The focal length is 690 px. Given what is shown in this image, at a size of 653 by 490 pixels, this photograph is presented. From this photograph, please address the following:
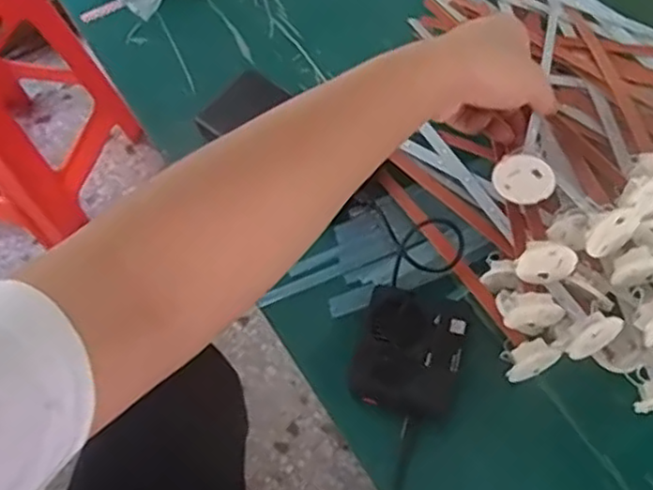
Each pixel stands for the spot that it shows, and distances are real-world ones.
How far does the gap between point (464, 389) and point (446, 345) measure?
0.124 ft

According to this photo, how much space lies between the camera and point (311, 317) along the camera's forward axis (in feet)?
1.713

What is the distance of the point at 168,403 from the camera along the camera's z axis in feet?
2.311

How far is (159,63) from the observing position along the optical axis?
70.2 cm

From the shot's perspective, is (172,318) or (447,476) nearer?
(172,318)

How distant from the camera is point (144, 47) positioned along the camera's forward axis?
27.54 inches

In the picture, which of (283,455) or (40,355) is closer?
(40,355)

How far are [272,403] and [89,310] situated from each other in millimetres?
1010

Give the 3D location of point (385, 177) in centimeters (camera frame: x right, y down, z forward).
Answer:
(4.8, -5.4, 55.8)

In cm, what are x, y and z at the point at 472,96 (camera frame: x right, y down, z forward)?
(9.2, -9.3, 42.8)

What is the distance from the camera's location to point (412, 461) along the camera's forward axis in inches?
17.89

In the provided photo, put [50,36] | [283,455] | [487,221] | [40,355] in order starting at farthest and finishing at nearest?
[50,36]
[283,455]
[487,221]
[40,355]

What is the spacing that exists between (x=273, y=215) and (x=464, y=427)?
0.214 meters

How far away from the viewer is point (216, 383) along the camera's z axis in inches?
28.48

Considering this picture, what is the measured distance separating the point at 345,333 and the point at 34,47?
169.6 centimetres

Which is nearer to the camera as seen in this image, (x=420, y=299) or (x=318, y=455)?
(x=420, y=299)

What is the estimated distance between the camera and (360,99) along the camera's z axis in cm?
37.6

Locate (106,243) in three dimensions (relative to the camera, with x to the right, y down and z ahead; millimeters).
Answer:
(-95, -1, 307)

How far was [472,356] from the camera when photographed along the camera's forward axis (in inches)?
19.03

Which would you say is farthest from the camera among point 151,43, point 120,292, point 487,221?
point 151,43

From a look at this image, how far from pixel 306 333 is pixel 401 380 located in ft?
0.315

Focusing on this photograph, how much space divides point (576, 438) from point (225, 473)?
40.5 centimetres

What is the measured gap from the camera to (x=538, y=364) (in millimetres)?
451
